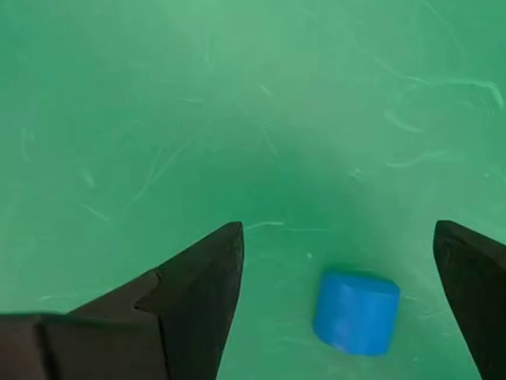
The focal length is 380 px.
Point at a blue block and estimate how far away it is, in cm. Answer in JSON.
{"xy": [360, 298], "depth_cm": 16.5}
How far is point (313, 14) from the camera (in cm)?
17.8
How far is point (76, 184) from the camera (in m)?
0.174
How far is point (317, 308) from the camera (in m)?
0.177
